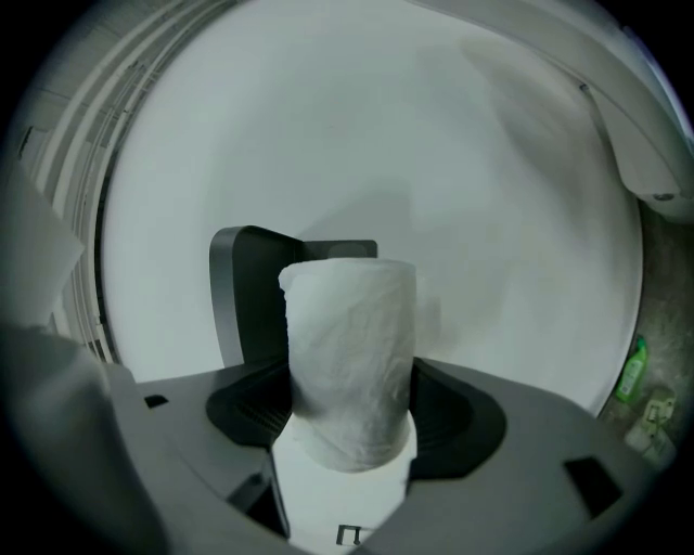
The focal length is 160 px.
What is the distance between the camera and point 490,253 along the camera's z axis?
0.15 metres

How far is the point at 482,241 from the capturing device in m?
0.16

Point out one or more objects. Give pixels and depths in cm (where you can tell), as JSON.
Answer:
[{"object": "holder", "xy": [251, 289]}, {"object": "new white paper roll", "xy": [352, 362], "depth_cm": 6.6}, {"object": "green bottle", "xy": [633, 369]}]

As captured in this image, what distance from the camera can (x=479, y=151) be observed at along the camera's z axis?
0.471 ft

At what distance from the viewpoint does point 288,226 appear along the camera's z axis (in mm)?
181

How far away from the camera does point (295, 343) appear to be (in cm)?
7.1

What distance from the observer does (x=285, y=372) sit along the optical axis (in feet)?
0.23

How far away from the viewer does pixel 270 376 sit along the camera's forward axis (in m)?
0.06

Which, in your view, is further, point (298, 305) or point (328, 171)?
point (328, 171)

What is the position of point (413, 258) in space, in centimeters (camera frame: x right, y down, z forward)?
(7.0, -1.9, 16.8)

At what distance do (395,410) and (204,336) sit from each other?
1.015 feet

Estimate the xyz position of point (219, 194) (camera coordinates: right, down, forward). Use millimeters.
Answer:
(-192, -122, 191)

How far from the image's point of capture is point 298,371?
0.07m

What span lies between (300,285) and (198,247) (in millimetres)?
256

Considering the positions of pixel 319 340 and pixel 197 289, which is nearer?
pixel 319 340

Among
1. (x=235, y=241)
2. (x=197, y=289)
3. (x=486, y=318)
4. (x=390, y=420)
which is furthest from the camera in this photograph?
(x=197, y=289)

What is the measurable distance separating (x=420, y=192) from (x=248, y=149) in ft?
0.80

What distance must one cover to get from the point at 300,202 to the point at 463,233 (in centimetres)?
19.0
